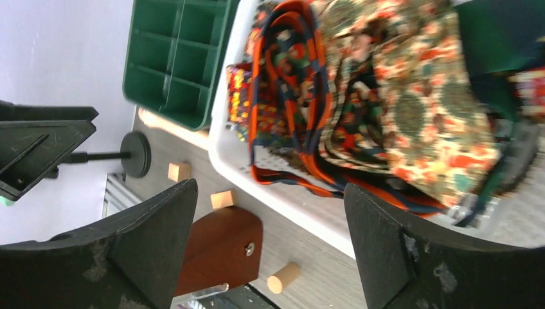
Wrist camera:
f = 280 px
(1) If a sheet were pulled sideways across the picture so it covered the small wooden block @ column 178, row 168 before the wooden peg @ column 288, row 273, which side would it come from, left or right?
Solution: left
(2) Which would a vertical shutter slit moving right-to-left across the frame expose last, the wooden peg or the small wooden block @ column 178, row 168?
Solution: the small wooden block
